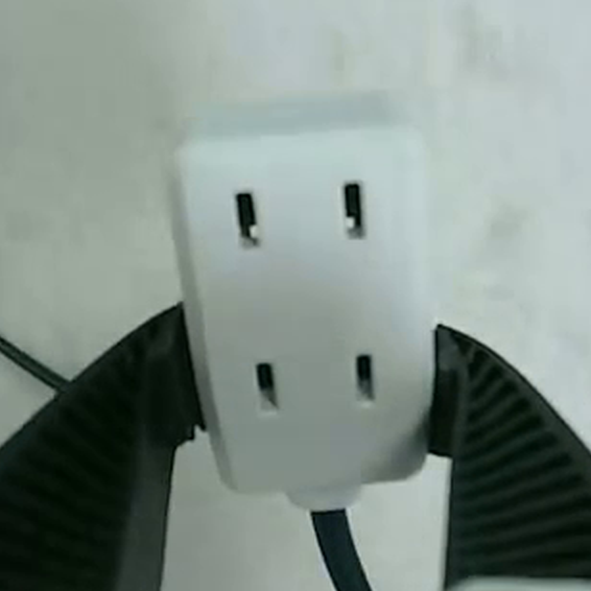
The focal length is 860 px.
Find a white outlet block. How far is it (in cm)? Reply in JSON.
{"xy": [304, 300], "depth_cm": 11.4}
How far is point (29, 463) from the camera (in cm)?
9.7
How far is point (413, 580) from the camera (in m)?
0.230
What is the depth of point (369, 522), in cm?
22.9
